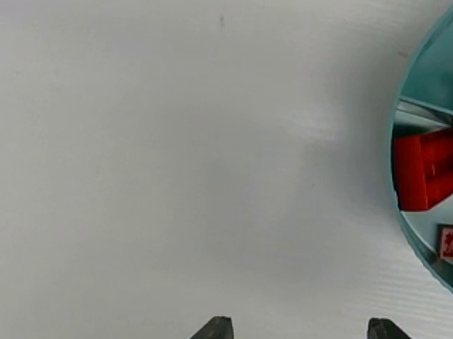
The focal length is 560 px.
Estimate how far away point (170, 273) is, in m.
0.337
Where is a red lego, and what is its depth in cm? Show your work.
Location: (429, 171)
Endpoints: (424, 134), (436, 204)
Apparent size = sqrt((436 - 424)**2 + (204 - 134)**2) = 71 px
Real size ~ 3.0 cm
Distance = focal length * real size / apparent size = 560 * 3.0 / 71 = 23.7 cm
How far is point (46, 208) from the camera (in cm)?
33.4
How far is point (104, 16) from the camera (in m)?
0.309
